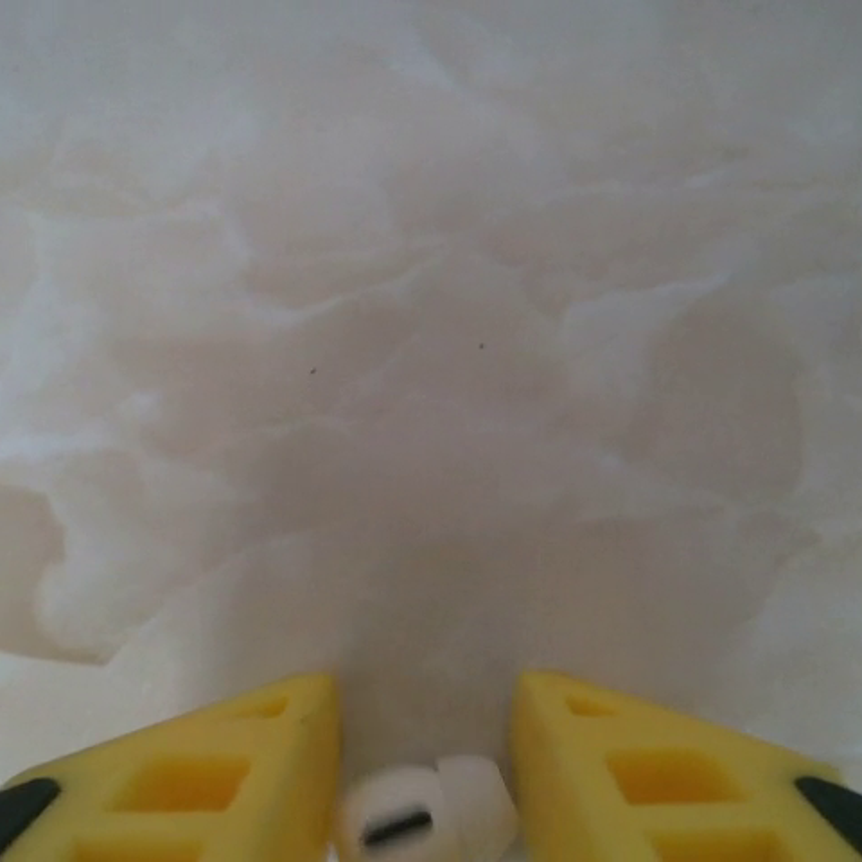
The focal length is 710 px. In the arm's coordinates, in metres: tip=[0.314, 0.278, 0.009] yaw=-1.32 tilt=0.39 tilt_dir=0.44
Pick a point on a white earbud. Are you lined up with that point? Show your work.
White earbud: at (451, 812)
Going straight down, the gripper lands at: (430, 705)
Offset right in the picture ≈ 0.003 m
Offset up in the picture ≈ -0.012 m
Picture right, in the arm's axes = (cos(yaw), sin(yaw)) = (cos(-1.32), sin(-1.32)) = (0.248, -0.969)
Picture up, in the arm's axes = (-sin(yaw), cos(yaw)) = (0.969, 0.248)
Move = offset right × picture right + offset up × picture up = 0.003 × (0.248, -0.969) + (-0.012) × (0.969, 0.248) = (-0.011, -0.006) m
Target = tip + move = (0.314, 0.278) + (-0.011, -0.006) = (0.303, 0.272) m
Distance to move = √((-0.011)² + (-0.006)²) = 0.013 m
Lined up (within 0.02 m)? 0.013 < 0.02, so yes
